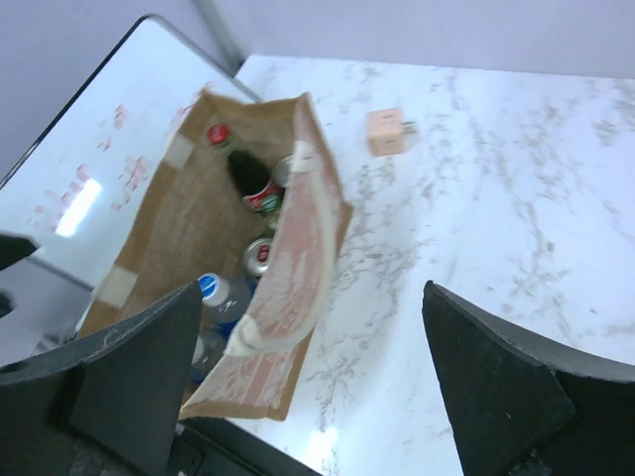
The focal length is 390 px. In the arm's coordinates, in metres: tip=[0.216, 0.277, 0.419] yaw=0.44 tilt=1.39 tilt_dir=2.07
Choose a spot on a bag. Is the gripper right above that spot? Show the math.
Bag: pixel (299, 249)
Going straight down, the gripper lands at: (415, 405)
Gap right in the image: about -0.078 m
Gap up in the image: about 0.128 m
Image right, in the arm's axes = (cos(yaw), sin(yaw)) = (cos(0.44), sin(0.44)) = (0.905, 0.426)
Image up, in the arm's axes = (-sin(yaw), cos(yaw)) = (-0.426, 0.905)
Move = gap right * image right + gap up * image up = -0.078 * (0.905, 0.426) + 0.128 * (-0.426, 0.905) = (-0.125, 0.083) m
Target = tip + move = (0.216, 0.277) + (-0.125, 0.083) = (0.091, 0.360) m
Distance to move = sqrt((-0.125)^2 + 0.083^2) = 0.150 m
Lined up (within 0.02 m)? 0.150 >= 0.02, so no
